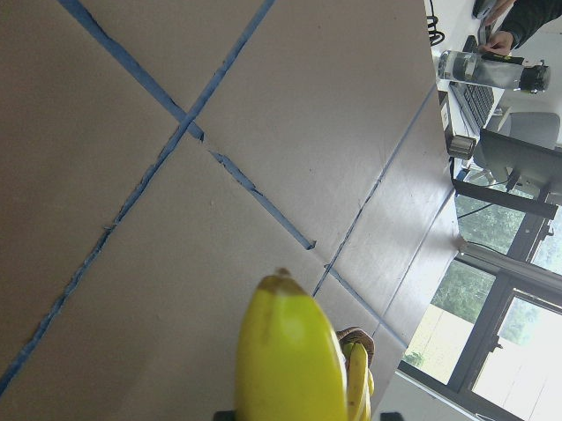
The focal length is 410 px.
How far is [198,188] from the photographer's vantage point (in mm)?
391

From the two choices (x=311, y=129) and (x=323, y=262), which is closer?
(x=311, y=129)

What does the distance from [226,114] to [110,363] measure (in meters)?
0.255

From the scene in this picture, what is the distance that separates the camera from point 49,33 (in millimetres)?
253

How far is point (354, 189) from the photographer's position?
64.5 centimetres

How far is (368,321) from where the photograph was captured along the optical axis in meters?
0.914

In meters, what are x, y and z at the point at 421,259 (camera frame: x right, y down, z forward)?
(0.368, 0.128, 1.076)

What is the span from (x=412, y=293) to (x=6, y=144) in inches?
41.31

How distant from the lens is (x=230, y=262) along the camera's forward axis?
0.466 meters

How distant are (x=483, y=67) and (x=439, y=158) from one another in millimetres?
245

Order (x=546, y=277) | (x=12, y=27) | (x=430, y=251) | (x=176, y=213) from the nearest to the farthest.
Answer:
(x=12, y=27)
(x=176, y=213)
(x=430, y=251)
(x=546, y=277)

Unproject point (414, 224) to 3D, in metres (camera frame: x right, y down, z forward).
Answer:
(0.303, 0.031, 0.933)

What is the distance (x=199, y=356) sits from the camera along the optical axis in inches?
18.85

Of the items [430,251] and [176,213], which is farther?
[430,251]

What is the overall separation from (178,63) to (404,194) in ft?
1.953

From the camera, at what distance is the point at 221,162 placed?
0.403m

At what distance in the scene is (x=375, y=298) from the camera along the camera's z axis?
896mm

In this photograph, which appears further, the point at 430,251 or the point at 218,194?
the point at 430,251

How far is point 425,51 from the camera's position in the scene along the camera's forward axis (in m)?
0.675

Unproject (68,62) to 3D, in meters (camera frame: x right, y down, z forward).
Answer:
(-0.138, -0.096, 0.267)

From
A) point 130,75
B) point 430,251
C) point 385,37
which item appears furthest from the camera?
point 430,251

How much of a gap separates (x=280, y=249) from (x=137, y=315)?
0.209m

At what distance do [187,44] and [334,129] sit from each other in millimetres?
259
